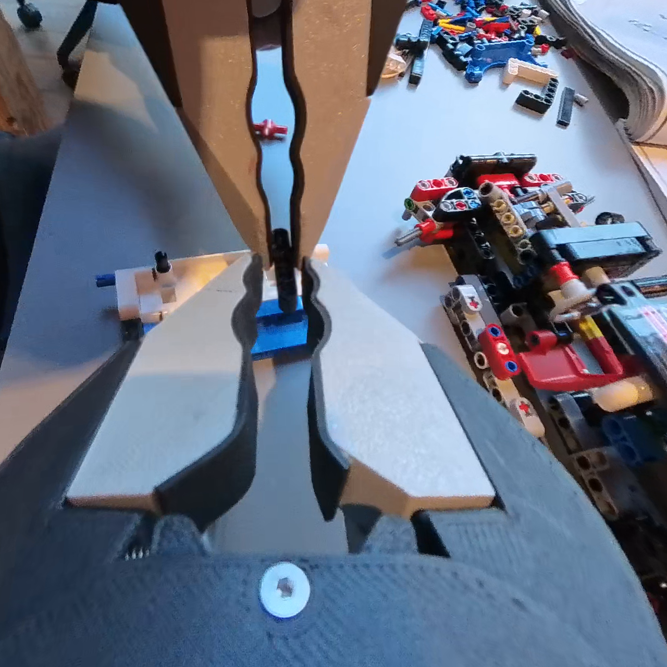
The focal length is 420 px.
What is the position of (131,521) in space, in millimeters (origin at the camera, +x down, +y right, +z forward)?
(27, -30, 60)

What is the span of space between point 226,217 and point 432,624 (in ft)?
0.647

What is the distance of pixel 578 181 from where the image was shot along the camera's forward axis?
0.940ft

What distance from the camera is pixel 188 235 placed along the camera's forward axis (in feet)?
0.659

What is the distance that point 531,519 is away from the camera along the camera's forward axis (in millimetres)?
68

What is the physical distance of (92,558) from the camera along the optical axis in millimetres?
55

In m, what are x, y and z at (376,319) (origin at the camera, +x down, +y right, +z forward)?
(-0.004, 0.009, 0.105)

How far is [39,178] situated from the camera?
29.4 cm

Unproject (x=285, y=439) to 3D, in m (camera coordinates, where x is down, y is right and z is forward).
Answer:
(0.041, -0.021, 0.169)

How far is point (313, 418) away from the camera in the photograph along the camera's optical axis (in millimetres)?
83

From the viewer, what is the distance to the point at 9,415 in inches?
5.77

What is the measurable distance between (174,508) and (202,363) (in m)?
0.031

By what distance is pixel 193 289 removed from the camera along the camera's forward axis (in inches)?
7.02

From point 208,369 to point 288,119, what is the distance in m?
0.224

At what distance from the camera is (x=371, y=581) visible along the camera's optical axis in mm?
54

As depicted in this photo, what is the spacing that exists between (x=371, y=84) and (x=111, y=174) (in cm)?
15.2
